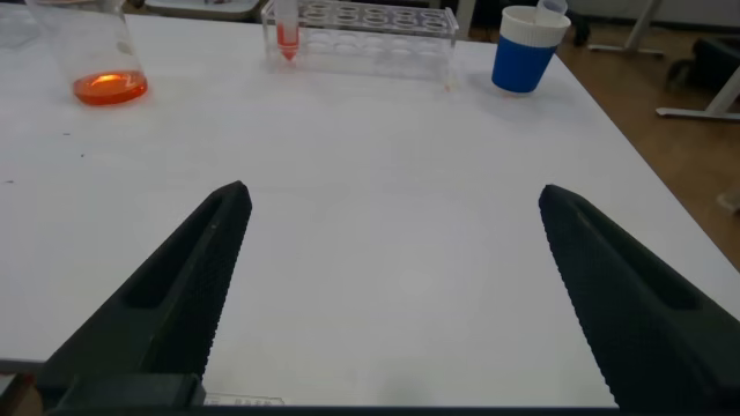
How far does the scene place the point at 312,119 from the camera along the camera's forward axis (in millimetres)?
417

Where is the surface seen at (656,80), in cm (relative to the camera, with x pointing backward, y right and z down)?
(-238.4, 185.8, -84.7)

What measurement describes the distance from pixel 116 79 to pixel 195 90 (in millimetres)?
81

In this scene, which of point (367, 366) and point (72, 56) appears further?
point (72, 56)

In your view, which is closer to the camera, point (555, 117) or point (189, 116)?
point (189, 116)

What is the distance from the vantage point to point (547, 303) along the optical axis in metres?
0.265

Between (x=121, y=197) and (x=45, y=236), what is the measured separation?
0.190 feet

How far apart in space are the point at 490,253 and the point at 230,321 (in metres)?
0.196

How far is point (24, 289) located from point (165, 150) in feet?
0.534

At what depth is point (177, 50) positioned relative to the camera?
1.732 ft

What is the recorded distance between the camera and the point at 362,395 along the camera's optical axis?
8.40 inches

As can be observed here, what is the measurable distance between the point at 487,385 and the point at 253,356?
0.141 meters

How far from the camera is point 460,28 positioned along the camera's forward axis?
1697mm

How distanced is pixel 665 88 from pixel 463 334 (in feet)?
9.380

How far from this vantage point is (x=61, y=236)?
27.8cm

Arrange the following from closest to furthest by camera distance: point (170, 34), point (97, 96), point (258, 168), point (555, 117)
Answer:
point (258, 168) < point (97, 96) < point (555, 117) < point (170, 34)

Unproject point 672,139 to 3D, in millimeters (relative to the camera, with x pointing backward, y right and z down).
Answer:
(-1859, 1531, -365)

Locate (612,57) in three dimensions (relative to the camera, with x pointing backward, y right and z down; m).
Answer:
(-2.618, 1.730, -1.092)

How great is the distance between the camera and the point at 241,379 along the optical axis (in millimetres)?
215

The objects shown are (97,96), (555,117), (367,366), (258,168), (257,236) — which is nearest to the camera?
(367,366)

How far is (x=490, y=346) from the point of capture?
24.0cm

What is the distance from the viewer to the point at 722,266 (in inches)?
11.85
